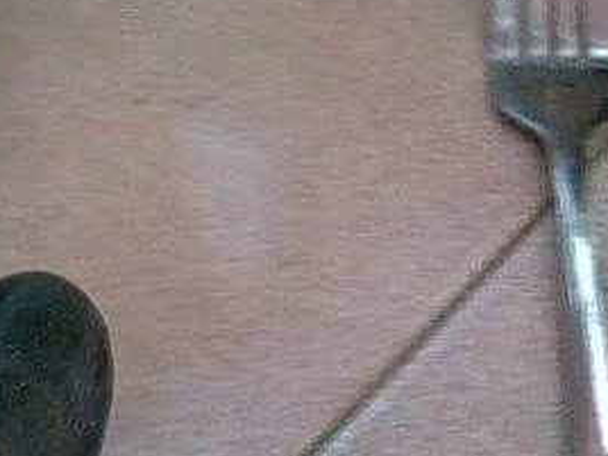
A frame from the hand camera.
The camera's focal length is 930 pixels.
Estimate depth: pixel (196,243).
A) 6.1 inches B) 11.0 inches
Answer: A) 6.1 inches
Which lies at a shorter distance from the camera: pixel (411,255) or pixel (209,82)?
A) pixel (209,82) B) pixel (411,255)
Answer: B) pixel (411,255)
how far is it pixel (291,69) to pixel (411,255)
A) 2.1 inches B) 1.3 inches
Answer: A) 2.1 inches
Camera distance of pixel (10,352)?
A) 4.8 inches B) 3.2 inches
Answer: B) 3.2 inches
